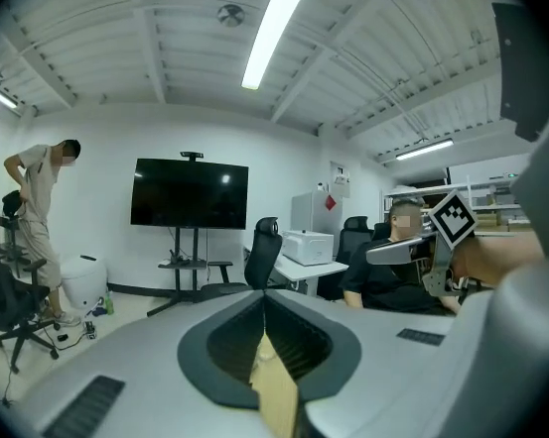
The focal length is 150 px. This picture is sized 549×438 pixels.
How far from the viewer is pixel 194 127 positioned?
233.3 cm

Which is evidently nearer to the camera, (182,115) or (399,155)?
(182,115)

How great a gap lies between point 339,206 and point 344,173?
1.393 meters

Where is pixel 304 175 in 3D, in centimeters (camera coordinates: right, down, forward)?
(67.9, -97.7, 328.0)

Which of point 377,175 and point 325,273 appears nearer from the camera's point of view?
point 325,273

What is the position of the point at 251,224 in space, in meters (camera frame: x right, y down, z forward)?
(-0.424, 0.103, 2.754)

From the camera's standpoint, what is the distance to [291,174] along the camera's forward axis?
3.139 m

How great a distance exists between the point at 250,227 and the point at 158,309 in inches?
78.80

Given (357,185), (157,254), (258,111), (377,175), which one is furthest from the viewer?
(377,175)

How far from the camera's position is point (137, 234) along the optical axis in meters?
1.908

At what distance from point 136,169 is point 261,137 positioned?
236.7 centimetres

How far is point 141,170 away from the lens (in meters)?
1.560

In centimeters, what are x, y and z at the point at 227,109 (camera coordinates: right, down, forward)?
(-95.4, -229.4, 259.9)

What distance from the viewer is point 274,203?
2961 millimetres

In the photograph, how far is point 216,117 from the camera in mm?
2509

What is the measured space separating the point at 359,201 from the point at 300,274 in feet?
11.342

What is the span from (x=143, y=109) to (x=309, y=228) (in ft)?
12.800

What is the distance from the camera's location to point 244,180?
6.818 feet

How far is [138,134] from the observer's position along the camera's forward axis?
189.5 centimetres

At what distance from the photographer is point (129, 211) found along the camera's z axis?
186.1 cm

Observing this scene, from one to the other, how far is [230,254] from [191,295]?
98.3cm

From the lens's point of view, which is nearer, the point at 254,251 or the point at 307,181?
the point at 254,251

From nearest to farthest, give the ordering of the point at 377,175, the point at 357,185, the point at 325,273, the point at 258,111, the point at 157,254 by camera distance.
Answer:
the point at 325,273 < the point at 157,254 < the point at 258,111 < the point at 357,185 < the point at 377,175
